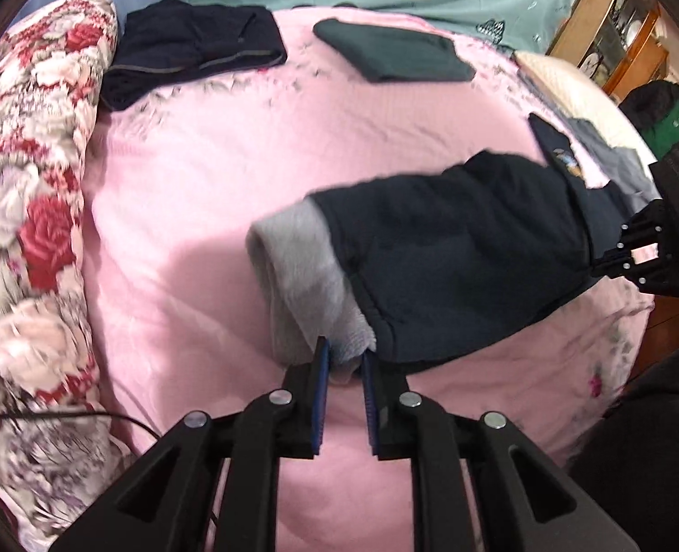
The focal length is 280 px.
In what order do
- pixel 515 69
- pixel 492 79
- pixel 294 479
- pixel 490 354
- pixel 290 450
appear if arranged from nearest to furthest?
pixel 290 450 < pixel 294 479 < pixel 490 354 < pixel 492 79 < pixel 515 69

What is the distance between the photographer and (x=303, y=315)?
0.13 m

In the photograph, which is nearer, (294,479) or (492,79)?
(294,479)

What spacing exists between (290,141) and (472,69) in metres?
0.41

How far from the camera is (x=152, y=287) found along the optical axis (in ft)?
0.53

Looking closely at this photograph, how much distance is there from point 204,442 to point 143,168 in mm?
250

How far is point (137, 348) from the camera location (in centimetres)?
15.2

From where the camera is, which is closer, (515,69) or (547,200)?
(547,200)

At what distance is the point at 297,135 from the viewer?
0.24m

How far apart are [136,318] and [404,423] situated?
0.19 m

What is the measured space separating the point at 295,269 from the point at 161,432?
0.14m

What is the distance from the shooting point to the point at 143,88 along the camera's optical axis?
0.22 metres

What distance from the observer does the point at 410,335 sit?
0.460 ft

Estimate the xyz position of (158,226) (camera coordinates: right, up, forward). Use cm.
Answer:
(-14.1, 3.9, 18.2)

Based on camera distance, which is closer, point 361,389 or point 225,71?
point 361,389

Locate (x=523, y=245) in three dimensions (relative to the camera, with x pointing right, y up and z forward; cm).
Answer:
(15.8, 2.7, 20.2)

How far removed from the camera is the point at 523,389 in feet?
0.57

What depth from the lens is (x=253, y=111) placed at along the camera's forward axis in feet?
0.81

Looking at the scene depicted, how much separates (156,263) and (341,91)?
0.28m

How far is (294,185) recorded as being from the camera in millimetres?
219

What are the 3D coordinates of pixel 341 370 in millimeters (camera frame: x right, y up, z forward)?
(1, -43, 123)

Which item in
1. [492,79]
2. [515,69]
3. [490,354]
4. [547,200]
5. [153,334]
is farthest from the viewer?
[515,69]

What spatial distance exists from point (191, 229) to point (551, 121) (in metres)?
0.73
